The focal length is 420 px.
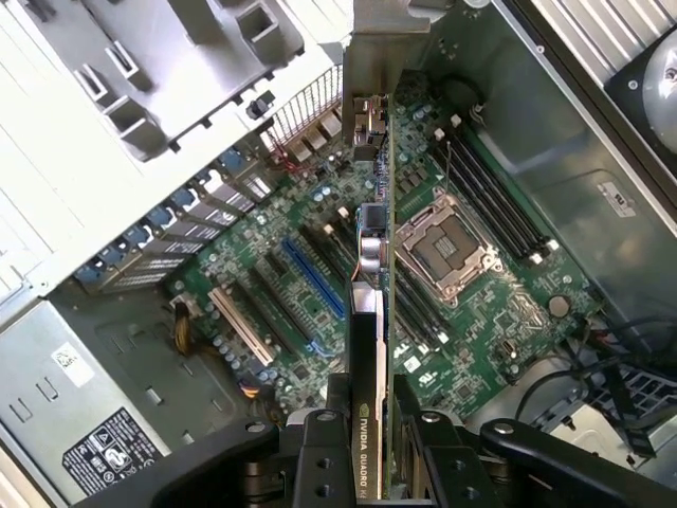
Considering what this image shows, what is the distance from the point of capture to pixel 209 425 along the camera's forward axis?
12.23 inches

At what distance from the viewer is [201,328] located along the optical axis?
39.3 cm

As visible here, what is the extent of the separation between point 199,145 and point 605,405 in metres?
0.40

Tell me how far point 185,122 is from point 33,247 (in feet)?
0.64

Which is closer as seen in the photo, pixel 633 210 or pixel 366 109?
pixel 366 109

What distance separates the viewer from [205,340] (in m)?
0.39

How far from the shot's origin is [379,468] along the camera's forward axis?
15.1 centimetres

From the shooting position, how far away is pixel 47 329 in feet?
0.82

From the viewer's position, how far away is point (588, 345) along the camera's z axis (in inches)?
16.20

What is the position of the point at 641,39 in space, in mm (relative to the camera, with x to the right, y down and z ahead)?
(306, -221, 419)

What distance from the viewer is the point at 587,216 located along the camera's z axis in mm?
338

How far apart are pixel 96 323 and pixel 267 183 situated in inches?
6.50

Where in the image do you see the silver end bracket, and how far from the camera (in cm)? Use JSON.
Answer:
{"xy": [370, 43], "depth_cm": 12.9}

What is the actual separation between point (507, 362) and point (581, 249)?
12.6 centimetres

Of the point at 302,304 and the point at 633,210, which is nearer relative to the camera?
the point at 633,210

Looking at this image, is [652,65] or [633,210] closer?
[633,210]

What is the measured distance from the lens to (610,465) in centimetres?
9.1

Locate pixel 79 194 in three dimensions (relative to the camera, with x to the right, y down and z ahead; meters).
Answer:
(-0.257, -0.064, 0.410)
